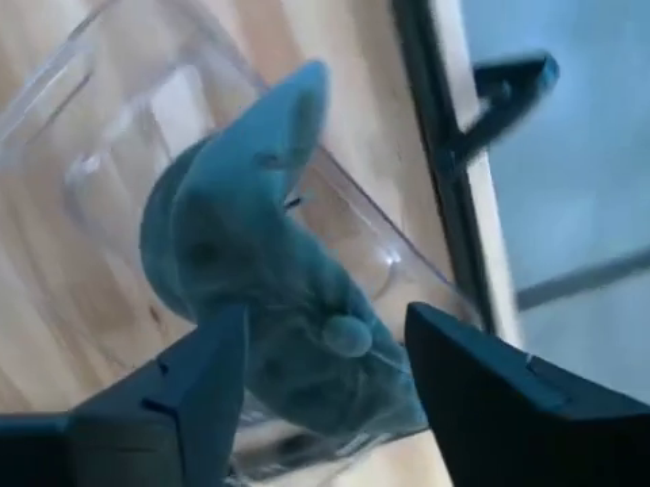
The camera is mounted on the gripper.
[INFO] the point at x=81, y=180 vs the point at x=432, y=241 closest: the point at x=81, y=180
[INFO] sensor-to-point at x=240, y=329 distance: 9.0 cm
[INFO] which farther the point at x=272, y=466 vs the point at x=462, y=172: the point at x=272, y=466
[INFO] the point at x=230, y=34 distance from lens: 27.3 cm
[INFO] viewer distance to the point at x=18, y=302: 30.6 cm
